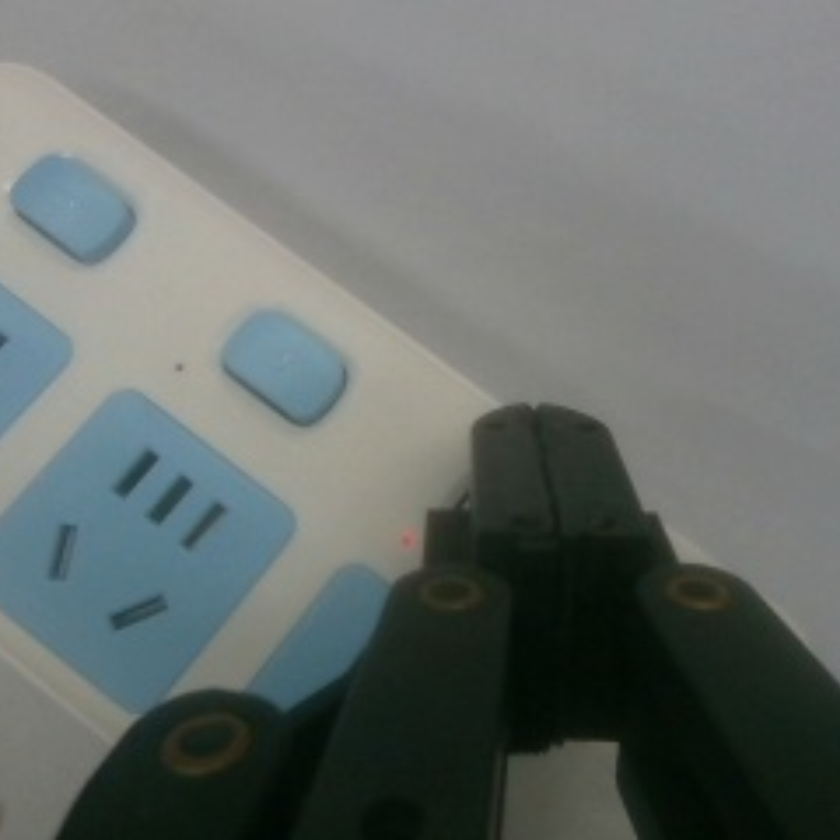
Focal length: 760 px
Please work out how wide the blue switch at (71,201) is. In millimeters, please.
12

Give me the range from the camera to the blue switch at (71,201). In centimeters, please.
11.5

